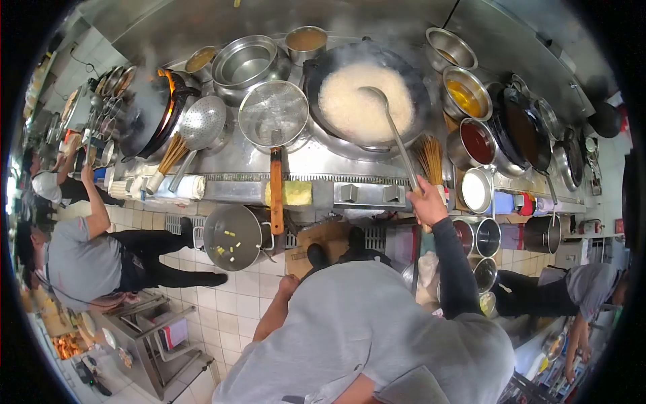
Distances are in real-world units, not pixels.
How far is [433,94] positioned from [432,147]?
0.33 metres

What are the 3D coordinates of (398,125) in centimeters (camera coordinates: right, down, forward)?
(25.7, -26.2, 64.1)

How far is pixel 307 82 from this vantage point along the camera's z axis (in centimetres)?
67.9

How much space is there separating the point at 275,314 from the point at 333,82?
0.79 meters

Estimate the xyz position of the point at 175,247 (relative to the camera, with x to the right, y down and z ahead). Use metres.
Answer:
(-1.232, 0.379, 1.370)

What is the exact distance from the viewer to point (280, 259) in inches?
56.09

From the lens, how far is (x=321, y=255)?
141.1 centimetres

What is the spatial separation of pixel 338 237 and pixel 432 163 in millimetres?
882

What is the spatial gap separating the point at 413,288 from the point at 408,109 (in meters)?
0.68

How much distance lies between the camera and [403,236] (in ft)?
4.00

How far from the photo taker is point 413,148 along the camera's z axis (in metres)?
0.77

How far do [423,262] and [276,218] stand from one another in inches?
20.83

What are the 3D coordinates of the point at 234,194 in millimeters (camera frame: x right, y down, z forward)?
(-335, -27, 731)

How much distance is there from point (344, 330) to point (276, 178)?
20.61 inches

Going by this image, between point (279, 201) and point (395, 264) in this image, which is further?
point (395, 264)

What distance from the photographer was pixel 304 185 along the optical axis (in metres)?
0.69

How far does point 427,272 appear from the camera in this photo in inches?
25.55

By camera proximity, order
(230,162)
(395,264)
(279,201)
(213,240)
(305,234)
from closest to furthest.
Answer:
(279,201) < (230,162) < (213,240) < (395,264) < (305,234)

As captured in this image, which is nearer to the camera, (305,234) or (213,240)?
(213,240)

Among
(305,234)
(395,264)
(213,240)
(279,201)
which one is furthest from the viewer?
(305,234)

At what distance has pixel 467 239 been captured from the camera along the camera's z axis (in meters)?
0.63

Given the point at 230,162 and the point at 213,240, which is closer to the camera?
the point at 230,162

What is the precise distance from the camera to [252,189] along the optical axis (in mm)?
733
